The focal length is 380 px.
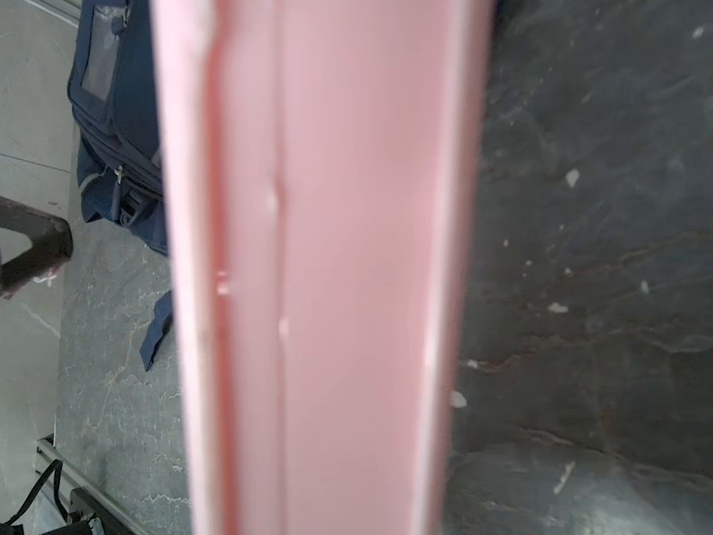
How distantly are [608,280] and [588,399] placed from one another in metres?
0.04

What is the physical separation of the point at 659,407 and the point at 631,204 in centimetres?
6.6

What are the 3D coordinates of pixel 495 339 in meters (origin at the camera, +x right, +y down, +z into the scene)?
(0.059, 0.030, 0.171)

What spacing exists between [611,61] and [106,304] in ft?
1.69

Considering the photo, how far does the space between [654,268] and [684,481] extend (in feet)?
0.21

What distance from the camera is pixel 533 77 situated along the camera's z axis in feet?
0.57

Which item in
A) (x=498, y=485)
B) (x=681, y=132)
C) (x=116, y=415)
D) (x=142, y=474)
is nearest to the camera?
(x=681, y=132)

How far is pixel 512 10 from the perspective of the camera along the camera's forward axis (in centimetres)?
18.1

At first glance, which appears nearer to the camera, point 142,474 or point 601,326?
point 601,326

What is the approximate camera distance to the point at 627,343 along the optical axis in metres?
0.14

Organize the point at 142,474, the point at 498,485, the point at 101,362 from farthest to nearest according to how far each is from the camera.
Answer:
the point at 101,362 → the point at 142,474 → the point at 498,485

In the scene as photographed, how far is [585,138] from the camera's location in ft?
0.53

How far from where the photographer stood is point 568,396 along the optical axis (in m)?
0.15

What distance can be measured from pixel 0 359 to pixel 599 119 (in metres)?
0.80

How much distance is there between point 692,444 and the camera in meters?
0.13

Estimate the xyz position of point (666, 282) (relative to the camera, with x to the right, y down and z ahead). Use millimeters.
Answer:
(104, 5, 141)

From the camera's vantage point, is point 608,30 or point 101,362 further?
point 101,362

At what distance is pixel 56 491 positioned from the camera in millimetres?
431

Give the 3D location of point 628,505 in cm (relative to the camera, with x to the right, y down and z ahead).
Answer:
(9.3, 7.7, 14.0)

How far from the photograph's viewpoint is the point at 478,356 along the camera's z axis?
0.17 meters

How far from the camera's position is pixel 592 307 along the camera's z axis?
152 mm

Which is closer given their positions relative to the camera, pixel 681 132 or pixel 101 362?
pixel 681 132

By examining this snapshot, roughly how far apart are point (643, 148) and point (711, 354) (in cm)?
6.8
